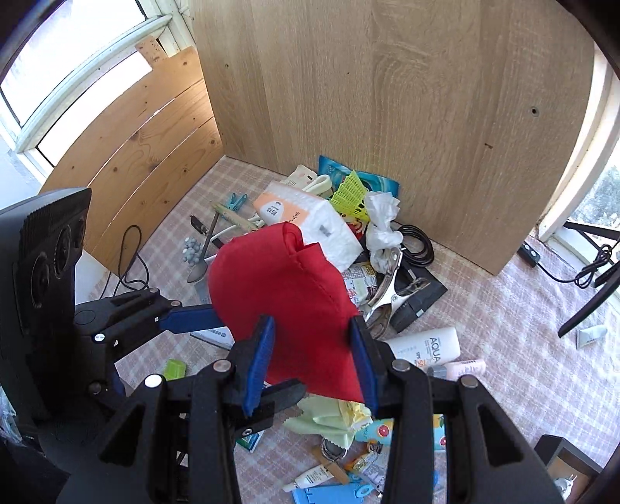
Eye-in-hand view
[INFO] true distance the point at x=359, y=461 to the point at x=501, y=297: 25.8 centimetres
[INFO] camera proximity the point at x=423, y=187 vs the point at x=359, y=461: the point at x=359, y=461
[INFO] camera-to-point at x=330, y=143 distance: 28.8 centimetres
